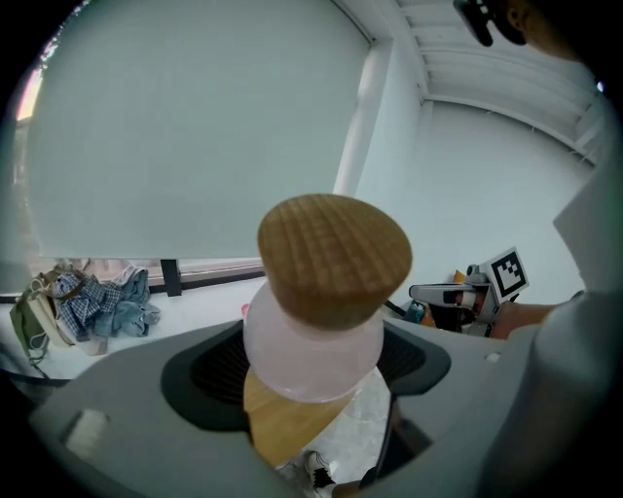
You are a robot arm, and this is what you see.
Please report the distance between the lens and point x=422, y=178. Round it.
~52 inches.
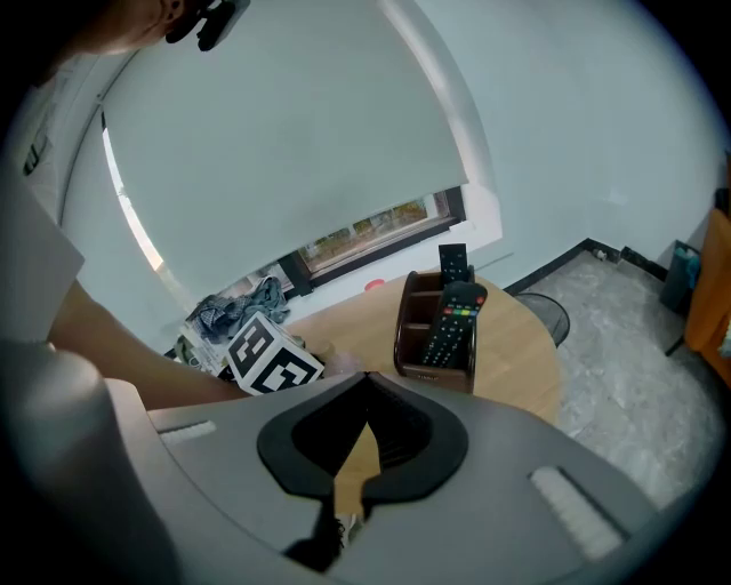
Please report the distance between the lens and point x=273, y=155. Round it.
~21 inches.
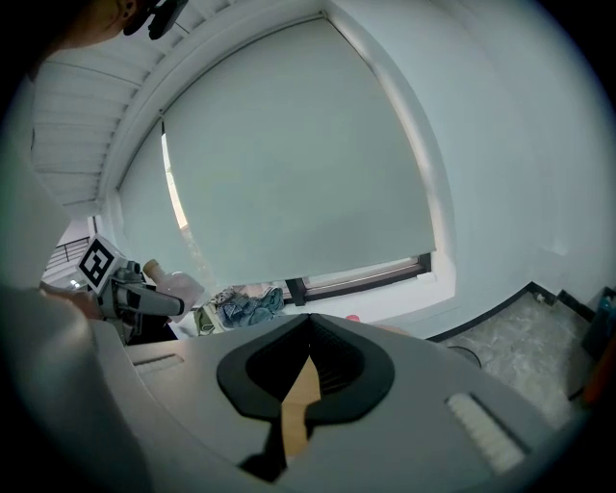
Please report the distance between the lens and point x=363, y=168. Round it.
~25 inches.
